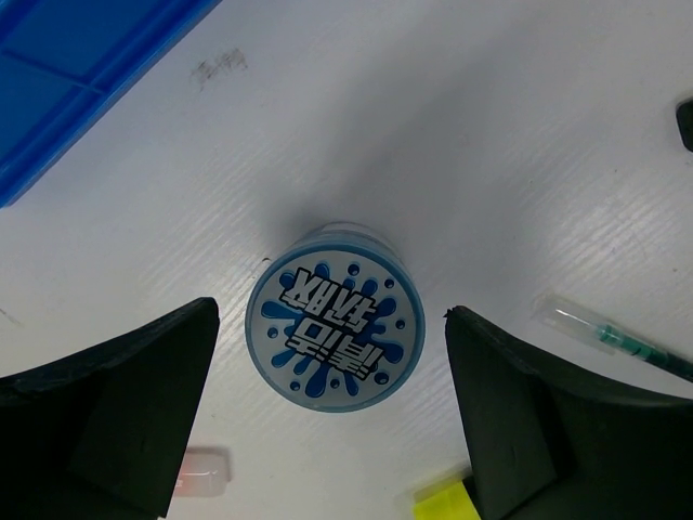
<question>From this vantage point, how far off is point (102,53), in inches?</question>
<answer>Close to 6.9 inches.</answer>
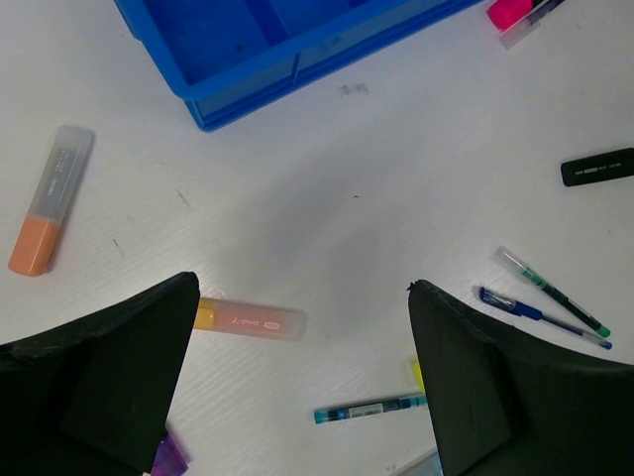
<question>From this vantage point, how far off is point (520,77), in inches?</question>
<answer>Close to 14.6 inches.</answer>
